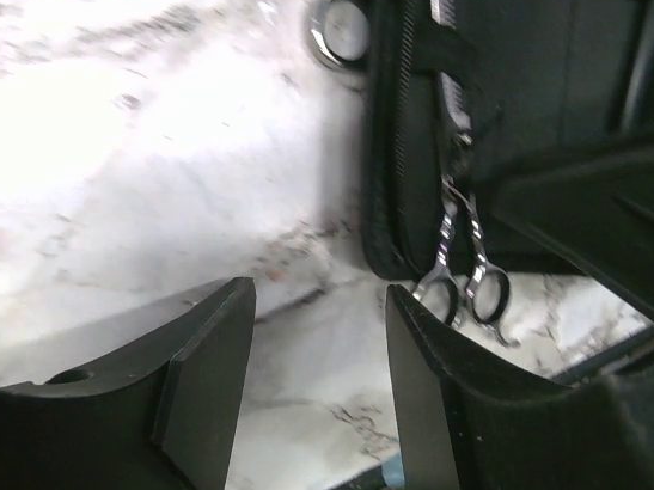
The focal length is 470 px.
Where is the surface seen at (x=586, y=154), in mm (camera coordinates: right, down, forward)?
(77, -27, 135)

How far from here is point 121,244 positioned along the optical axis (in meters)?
0.136

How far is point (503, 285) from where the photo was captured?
0.204 m

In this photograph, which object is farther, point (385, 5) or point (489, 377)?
point (385, 5)

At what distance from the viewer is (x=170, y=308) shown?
0.145 metres

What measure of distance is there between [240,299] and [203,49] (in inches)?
2.93

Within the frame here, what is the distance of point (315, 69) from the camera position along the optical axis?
0.155m

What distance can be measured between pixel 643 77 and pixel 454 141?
121 mm

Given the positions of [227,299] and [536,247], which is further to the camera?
[536,247]

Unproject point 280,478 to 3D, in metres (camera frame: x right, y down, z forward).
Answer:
(-0.017, 0.085, 0.171)

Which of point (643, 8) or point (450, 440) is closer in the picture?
point (450, 440)

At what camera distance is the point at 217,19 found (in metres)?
0.138

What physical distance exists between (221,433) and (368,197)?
86mm

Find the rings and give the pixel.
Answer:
(466, 294)

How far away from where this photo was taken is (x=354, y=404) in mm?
181

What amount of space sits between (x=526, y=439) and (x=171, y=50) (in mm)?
133

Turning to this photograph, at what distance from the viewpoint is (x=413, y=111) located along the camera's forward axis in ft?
0.518

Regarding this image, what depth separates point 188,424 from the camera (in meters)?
0.088
